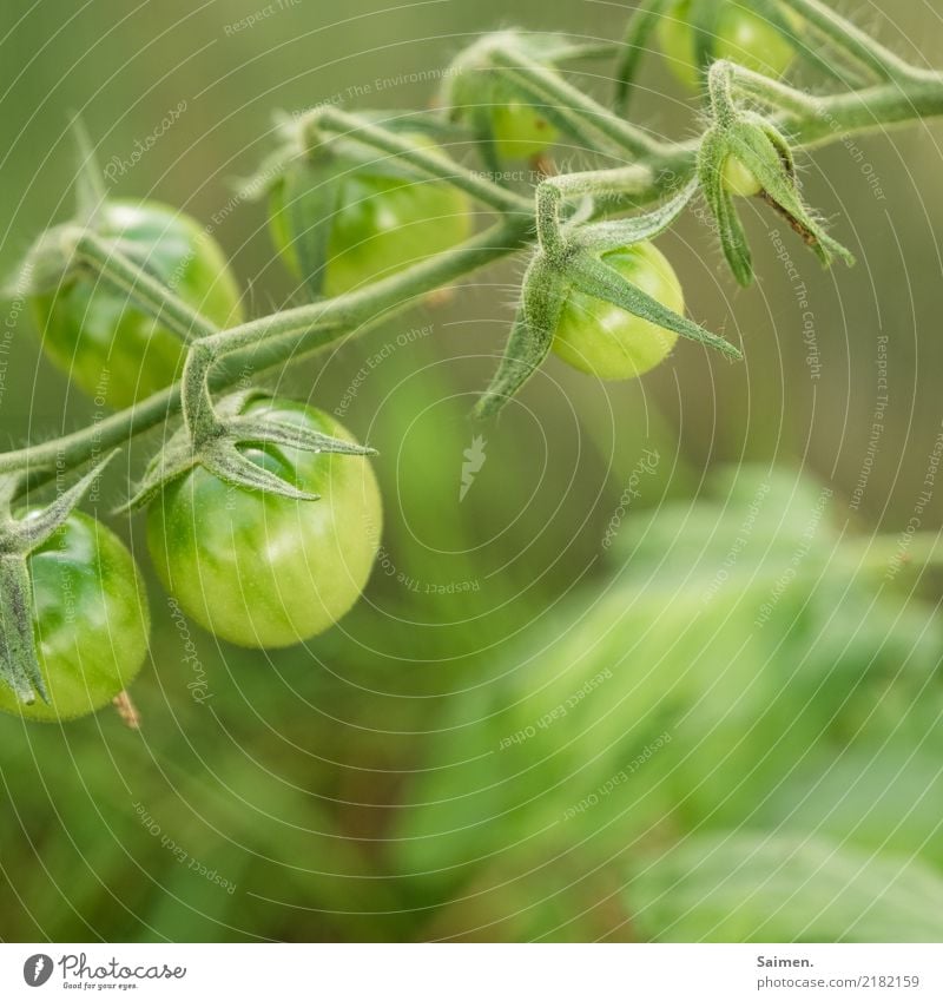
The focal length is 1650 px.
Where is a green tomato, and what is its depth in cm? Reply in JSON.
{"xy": [270, 539], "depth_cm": 17.1}
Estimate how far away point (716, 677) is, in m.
0.23
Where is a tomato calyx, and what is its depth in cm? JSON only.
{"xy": [235, 450], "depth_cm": 16.6}
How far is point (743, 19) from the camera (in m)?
0.19
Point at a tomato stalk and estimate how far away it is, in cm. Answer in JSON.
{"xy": [410, 157], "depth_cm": 18.7}
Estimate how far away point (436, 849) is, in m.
0.25
